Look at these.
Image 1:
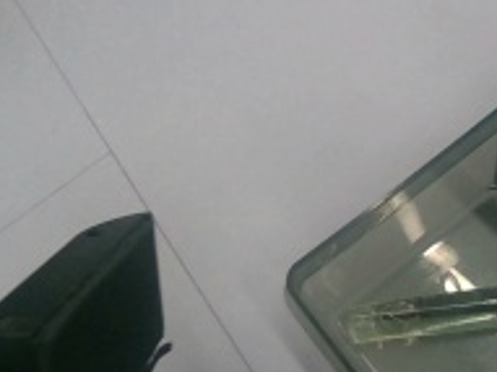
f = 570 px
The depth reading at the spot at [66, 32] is 0.25 m.
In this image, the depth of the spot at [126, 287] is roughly 0.09 m.
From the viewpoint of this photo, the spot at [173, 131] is 0.21 m away.
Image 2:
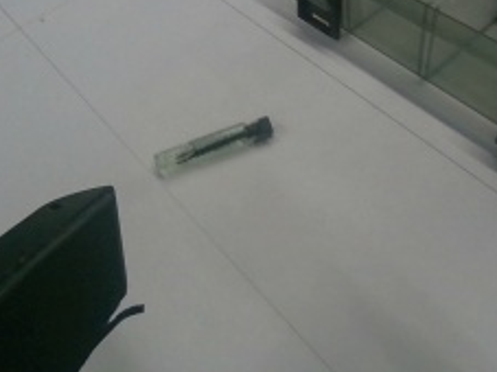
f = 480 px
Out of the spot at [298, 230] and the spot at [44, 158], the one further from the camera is the spot at [44, 158].
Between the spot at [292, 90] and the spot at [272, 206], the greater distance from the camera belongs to the spot at [292, 90].
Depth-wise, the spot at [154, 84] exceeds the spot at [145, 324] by 0.06 m.
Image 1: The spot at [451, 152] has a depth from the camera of 0.13 m.
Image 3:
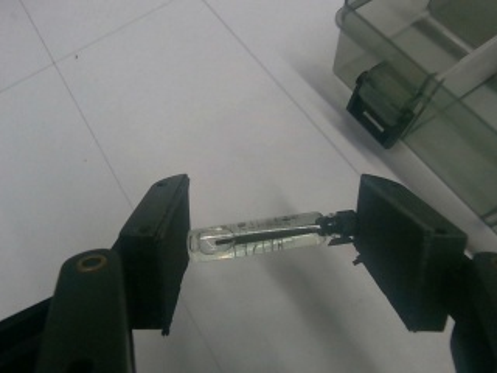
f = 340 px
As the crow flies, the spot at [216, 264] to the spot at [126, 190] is 0.06 m.
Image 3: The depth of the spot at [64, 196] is 0.16 m.
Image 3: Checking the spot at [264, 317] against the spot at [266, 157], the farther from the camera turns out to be the spot at [266, 157].
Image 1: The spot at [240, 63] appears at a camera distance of 0.21 m.
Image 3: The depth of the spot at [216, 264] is 0.14 m.
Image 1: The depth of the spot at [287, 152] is 0.19 m.
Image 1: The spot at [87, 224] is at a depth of 0.20 m.
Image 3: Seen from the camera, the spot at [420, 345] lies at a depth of 0.12 m.
